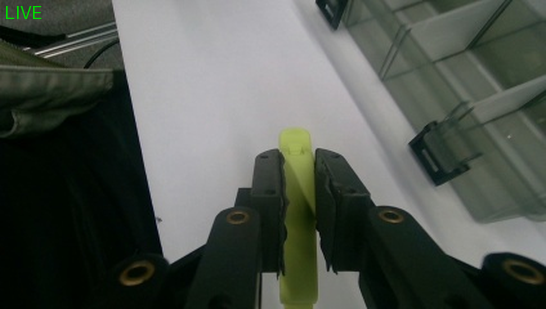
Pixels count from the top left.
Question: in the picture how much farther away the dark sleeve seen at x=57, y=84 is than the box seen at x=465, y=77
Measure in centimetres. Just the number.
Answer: 5.3

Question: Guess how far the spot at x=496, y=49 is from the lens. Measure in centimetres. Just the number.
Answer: 16.2

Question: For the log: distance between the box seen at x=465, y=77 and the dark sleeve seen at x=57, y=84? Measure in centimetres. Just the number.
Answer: 29.6

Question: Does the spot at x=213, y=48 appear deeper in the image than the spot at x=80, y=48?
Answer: no

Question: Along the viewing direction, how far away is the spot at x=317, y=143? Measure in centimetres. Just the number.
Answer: 15.9

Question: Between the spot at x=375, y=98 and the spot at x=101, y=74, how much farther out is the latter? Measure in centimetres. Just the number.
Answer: 10.2

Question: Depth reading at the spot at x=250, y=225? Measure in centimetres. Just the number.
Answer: 6.4

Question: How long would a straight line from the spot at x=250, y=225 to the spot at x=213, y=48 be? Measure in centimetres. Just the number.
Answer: 15.8

